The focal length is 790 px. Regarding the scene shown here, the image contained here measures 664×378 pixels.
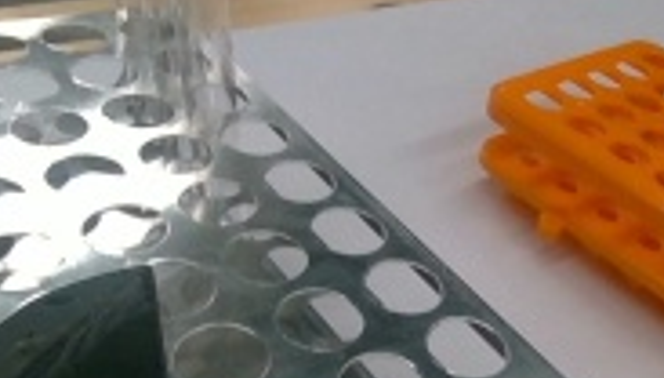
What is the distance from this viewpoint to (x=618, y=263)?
296 mm

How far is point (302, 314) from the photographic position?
176mm

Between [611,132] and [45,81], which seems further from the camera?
[611,132]

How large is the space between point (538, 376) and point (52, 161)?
13.1cm

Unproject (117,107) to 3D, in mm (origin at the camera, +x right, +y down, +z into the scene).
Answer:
(-58, -22, 237)

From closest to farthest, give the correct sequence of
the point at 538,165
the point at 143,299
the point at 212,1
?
the point at 143,299 → the point at 212,1 → the point at 538,165

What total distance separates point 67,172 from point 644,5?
0.48m

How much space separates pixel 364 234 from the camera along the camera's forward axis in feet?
0.67

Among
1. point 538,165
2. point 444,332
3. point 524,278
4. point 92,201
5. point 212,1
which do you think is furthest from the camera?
point 538,165

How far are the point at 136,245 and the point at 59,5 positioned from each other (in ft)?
1.13

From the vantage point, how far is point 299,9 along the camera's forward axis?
0.53 metres

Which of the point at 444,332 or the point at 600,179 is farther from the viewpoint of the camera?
the point at 600,179

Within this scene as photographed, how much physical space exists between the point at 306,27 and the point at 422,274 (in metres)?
0.30

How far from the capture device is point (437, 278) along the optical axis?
19.1 centimetres

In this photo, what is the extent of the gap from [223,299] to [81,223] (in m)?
0.04

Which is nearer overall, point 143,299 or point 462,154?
point 143,299

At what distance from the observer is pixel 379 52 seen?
1.484 ft

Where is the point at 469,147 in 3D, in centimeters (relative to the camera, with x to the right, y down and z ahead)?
(6.7, -2.0, 38.1)

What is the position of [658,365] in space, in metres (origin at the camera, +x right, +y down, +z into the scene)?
(0.121, 0.065, 0.273)

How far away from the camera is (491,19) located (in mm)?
511

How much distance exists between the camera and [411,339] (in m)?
0.17

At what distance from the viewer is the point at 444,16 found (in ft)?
1.65
